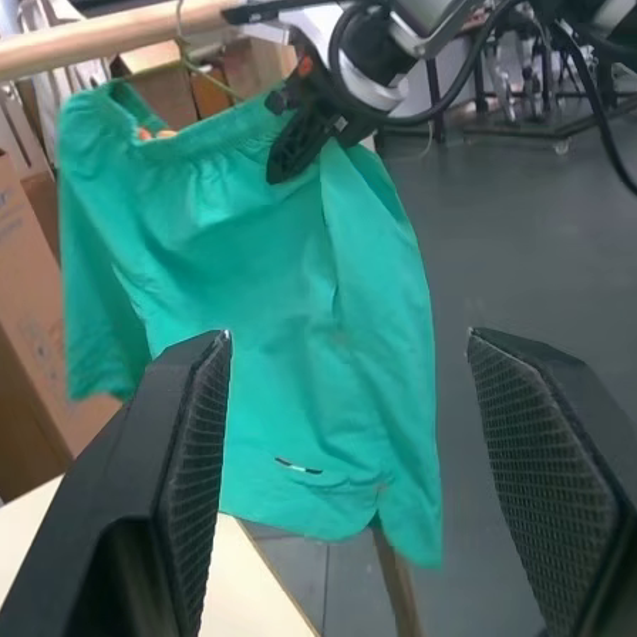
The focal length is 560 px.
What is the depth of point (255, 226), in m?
0.389
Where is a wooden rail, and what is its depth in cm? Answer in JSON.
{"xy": [6, 53], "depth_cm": 34.8}
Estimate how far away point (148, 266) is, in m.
0.397
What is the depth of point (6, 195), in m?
1.052
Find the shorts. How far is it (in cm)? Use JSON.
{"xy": [275, 312], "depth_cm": 39.7}
